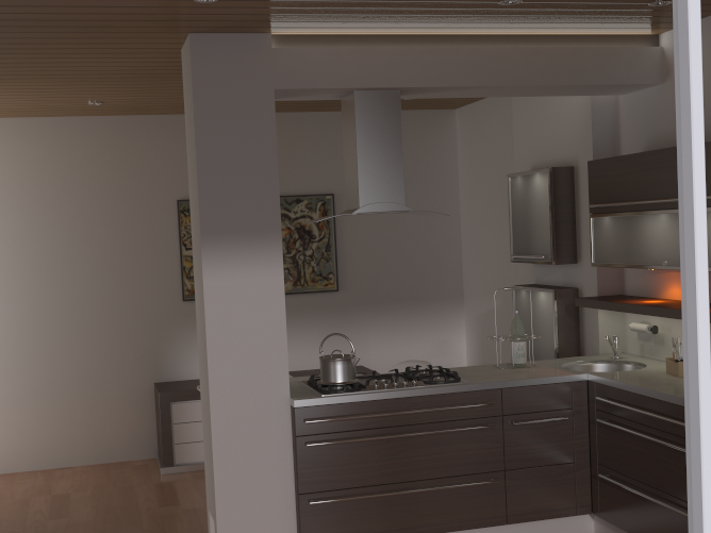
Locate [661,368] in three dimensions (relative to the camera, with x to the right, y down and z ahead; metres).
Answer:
(1.63, 0.54, 5.09)

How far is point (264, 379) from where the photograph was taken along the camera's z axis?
464cm

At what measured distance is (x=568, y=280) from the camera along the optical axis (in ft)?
19.7

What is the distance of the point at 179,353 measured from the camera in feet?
24.4

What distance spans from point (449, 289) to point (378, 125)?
11.2ft

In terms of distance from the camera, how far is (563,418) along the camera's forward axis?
4.97m

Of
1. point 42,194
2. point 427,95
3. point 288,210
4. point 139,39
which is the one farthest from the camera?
point 288,210

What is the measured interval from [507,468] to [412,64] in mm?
2135

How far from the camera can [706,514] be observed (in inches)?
52.8

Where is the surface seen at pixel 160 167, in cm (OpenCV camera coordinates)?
(-153, -78, 735)

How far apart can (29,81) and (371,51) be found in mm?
2168

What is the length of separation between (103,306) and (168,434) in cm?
115

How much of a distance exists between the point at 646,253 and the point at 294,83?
1991mm

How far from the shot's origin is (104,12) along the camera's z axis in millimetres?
3990

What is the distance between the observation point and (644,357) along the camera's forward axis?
18.1 feet

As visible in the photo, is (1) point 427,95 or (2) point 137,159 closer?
(1) point 427,95

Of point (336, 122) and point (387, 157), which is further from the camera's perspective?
point (336, 122)

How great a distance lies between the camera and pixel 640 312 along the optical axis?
500cm

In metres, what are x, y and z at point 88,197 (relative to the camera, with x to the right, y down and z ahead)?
(-2.06, -0.53, 7.21)

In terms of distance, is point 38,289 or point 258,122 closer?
point 258,122

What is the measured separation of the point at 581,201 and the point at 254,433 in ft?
8.28

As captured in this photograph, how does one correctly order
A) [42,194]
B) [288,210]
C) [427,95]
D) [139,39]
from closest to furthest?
1. [139,39]
2. [427,95]
3. [42,194]
4. [288,210]

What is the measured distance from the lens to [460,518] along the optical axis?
4856 mm
